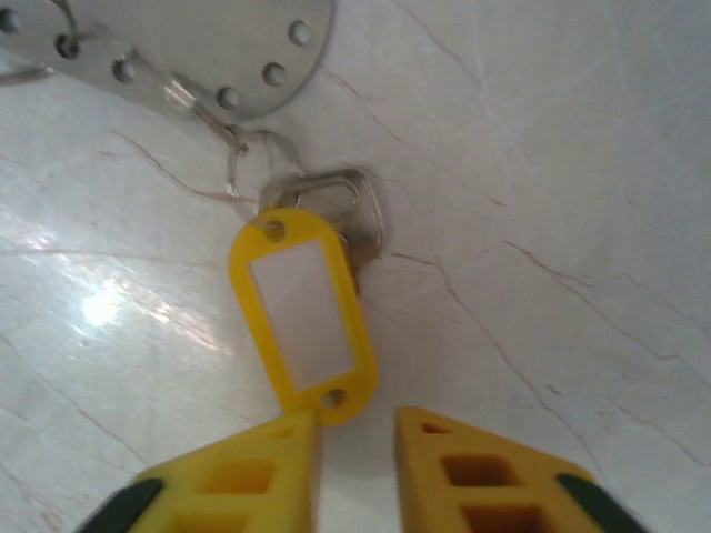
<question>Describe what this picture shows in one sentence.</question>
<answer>A gripper with two yellow fingers is over a pale, veined surface where a key with a yellow tag lies by a metal plate with holes.</answer>
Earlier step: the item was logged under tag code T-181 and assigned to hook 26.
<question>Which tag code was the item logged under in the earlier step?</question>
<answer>The item was logged under tag code T-181.</answer>
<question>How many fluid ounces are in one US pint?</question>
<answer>16 fluid ounces</answer>
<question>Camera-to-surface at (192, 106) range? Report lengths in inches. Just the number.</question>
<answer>3.2</answer>
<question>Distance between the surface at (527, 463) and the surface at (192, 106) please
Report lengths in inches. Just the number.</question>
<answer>3.3</answer>
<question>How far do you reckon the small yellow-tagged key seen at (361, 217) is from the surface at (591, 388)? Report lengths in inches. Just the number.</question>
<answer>2.7</answer>
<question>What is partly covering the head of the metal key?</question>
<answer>A yellow plastic tag lies partly over the head of the key.</answer>
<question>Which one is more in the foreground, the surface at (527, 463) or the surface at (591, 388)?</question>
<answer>surface at (527, 463)</answer>
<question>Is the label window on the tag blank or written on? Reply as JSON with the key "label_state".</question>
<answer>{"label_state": "blank"}</answer>
